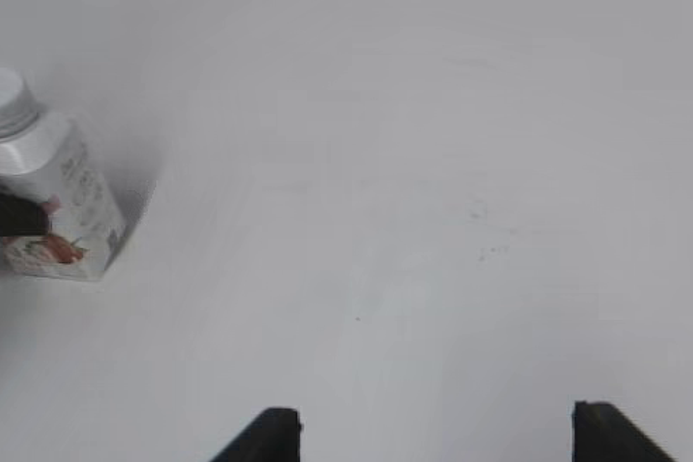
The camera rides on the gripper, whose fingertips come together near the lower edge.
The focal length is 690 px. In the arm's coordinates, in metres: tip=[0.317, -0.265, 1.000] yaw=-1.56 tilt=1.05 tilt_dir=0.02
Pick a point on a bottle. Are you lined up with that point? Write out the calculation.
Bottle: pixel (55, 197)
Going straight down, the gripper lands: below the image
Error right in the image ≈ -0.214 m
Error up in the image ≈ 0.237 m
Image right, in the arm's axes = (cos(yaw), sin(yaw)) = (cos(-1.56), sin(-1.56)) = (0.011, -1.000)
Image up, in the arm's axes = (-sin(yaw), cos(yaw)) = (1.000, 0.011)
Move = error right * image right + error up * image up = -0.214 * (0.011, -1.000) + 0.237 * (1.000, 0.011) = (0.235, 0.217) m
New position = tip + move = (0.317, -0.265) + (0.235, 0.217) = (0.552, -0.048) m
Distance to move = sqrt(0.235^2 + 0.217^2) = 0.320 m
Lined up (within 0.02 m)? 0.320 >= 0.02, so no
